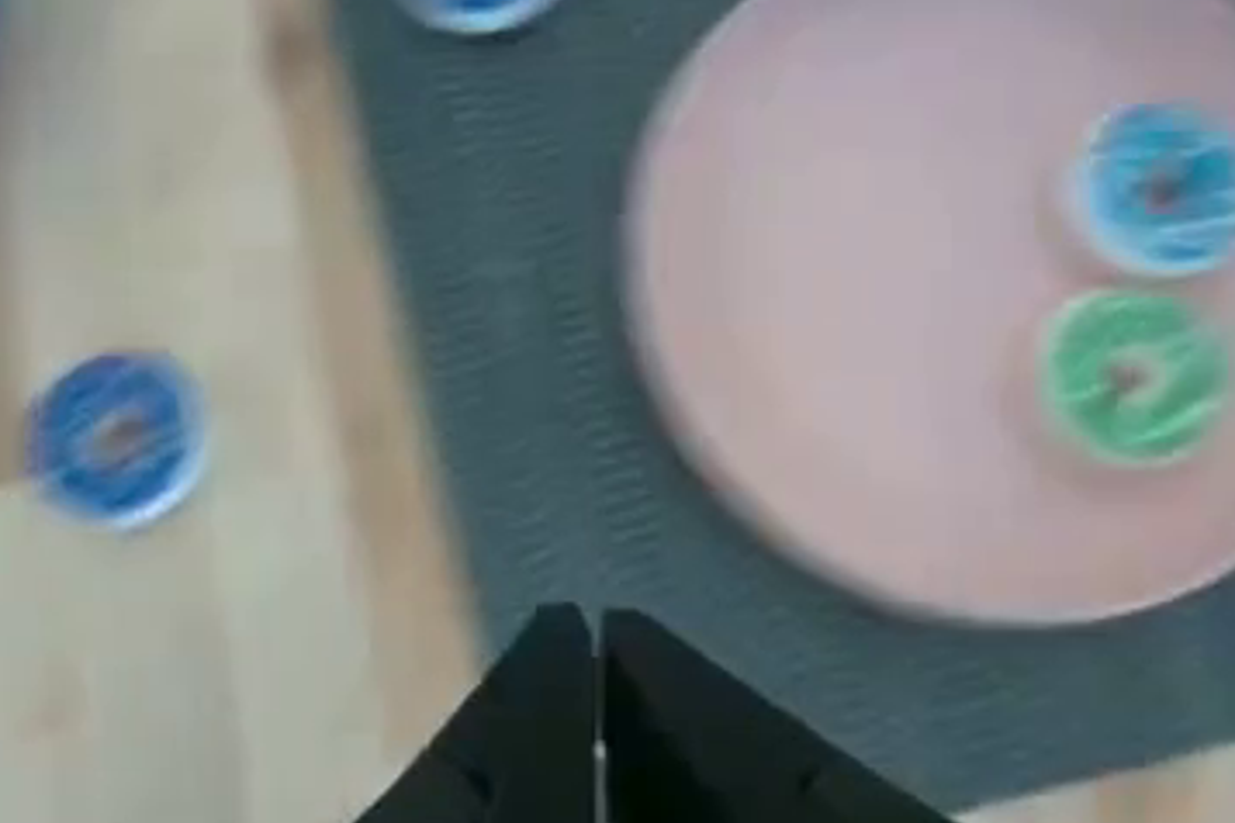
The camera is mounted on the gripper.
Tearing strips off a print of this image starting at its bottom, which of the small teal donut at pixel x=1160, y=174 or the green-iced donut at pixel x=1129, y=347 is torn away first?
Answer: the green-iced donut
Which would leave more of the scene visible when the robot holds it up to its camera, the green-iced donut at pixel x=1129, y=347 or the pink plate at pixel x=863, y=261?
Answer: the green-iced donut
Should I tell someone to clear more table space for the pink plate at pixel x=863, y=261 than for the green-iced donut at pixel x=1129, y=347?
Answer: yes
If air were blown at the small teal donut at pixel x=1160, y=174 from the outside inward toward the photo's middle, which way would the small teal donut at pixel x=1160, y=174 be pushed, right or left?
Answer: left
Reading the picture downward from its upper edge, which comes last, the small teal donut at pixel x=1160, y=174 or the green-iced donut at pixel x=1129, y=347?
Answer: the green-iced donut
